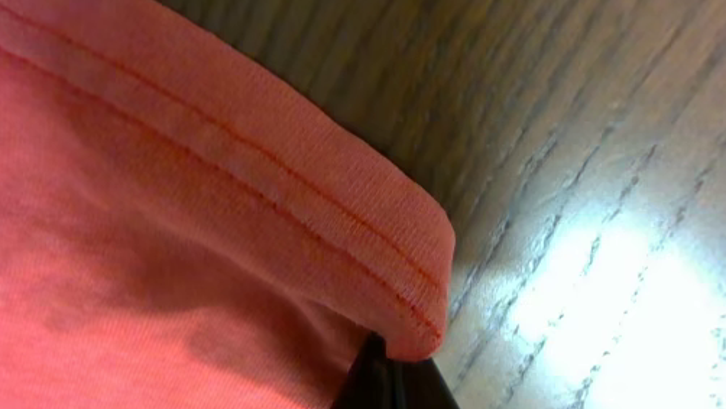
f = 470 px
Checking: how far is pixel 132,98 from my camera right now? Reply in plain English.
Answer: Somewhere near 0.085m.
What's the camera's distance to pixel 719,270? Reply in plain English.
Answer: It's 0.084m away.
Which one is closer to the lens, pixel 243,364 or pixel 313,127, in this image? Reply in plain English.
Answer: Going with pixel 313,127.
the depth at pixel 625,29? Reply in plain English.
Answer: I'd say 0.071m.
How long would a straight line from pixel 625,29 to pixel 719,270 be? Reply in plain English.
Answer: Around 0.049m.
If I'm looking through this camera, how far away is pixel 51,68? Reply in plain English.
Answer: Close to 0.085m.
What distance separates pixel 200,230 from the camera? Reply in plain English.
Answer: I'd say 0.090m.
